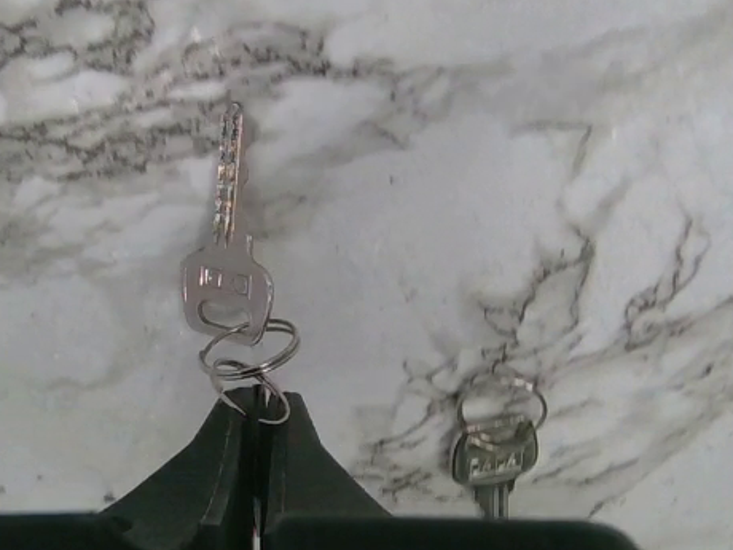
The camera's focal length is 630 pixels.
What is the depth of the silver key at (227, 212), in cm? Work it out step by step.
Real size ≈ 5.3 cm
Opposite edges: (227, 110), (227, 332)
Size in the image = 332 - 110 = 222 px
Distance from the camera = focal length · real size / size in the image = 630 · 5.3 / 222 = 15.0 cm
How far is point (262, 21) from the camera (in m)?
0.13
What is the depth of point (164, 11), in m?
0.13
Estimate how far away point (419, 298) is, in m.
0.16
